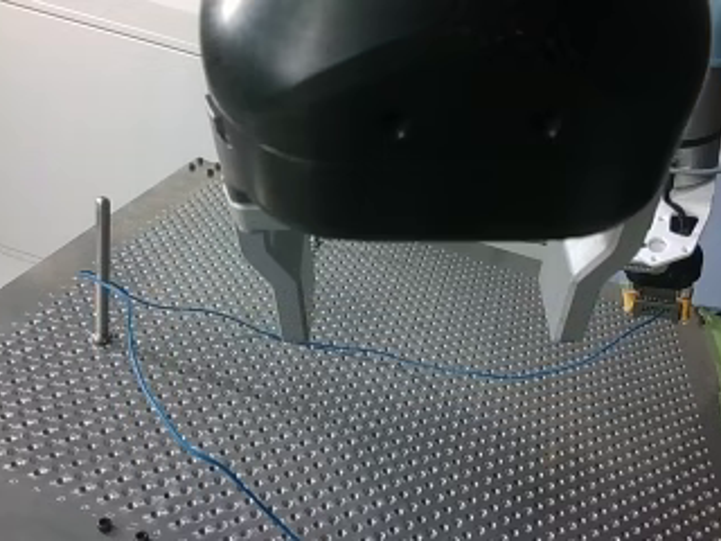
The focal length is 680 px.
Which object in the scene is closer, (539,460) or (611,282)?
(539,460)

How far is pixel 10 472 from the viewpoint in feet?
1.765

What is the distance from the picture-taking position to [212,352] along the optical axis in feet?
2.324

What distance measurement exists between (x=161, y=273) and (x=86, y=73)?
1000 millimetres

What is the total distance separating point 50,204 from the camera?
5.966ft

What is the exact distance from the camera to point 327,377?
711 millimetres

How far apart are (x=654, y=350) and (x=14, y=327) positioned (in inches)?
29.82

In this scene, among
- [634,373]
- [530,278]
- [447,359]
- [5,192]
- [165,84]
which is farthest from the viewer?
[5,192]

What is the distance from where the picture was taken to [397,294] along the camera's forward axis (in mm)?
881

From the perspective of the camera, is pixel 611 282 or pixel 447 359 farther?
pixel 611 282

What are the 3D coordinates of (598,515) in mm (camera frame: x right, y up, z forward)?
(218, -225, 619)

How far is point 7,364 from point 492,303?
57.1 cm

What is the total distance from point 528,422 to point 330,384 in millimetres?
213

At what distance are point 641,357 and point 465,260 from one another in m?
0.276

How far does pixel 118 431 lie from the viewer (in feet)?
1.950

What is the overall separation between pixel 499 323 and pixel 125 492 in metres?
0.500

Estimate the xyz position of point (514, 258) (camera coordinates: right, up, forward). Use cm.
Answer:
(23.6, 1.9, 104.2)

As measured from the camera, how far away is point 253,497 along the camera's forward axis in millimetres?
549

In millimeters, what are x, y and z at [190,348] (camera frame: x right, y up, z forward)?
(-175, -80, 708)

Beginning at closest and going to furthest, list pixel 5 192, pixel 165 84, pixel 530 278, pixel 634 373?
pixel 634 373, pixel 530 278, pixel 165 84, pixel 5 192

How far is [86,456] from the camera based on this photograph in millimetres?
566

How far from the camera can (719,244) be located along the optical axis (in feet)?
3.740
